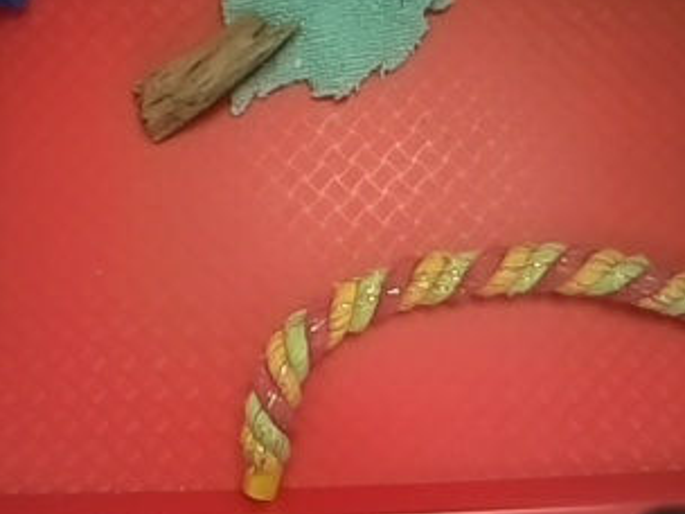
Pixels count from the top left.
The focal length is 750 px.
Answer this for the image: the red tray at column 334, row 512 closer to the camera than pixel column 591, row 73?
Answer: yes
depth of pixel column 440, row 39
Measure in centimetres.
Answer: about 29 cm
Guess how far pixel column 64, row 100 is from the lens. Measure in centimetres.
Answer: about 28 cm
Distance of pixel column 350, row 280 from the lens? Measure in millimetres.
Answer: about 270 mm
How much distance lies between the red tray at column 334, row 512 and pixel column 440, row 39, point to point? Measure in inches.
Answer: about 7 in
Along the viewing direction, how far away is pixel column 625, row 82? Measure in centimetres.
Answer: about 29 cm
